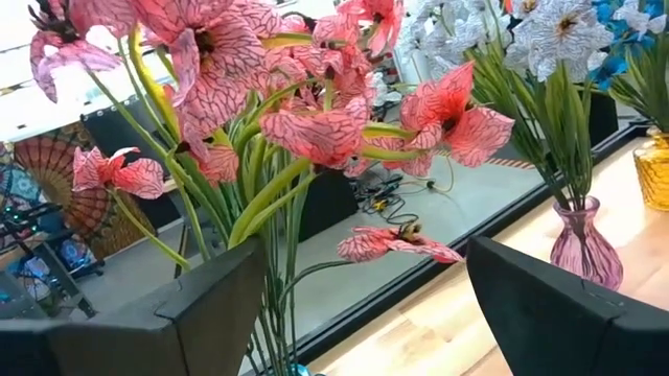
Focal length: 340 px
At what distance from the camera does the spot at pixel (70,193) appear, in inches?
I'd say 171.1 in.
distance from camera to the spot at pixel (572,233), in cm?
Maybe 33.4 cm.
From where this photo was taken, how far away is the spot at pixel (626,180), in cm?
The spot at pixel (626,180) sits about 51.1 cm away.
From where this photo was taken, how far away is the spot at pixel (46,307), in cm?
It's roughly 262.3 cm from the lens.
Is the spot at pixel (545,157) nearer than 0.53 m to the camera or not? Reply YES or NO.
YES
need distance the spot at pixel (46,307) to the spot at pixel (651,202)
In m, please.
Close to 3.581 m.
